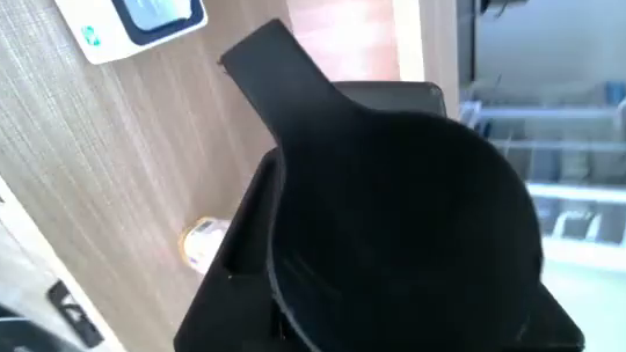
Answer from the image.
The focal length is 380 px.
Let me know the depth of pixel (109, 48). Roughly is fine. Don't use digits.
Fourteen inches
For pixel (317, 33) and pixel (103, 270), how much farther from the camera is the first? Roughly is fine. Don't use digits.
Nine inches
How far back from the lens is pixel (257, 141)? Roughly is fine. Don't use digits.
Twenty-three inches
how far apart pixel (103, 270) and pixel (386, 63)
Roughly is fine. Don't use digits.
Nineteen inches
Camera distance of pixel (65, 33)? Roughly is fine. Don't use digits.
Fourteen inches
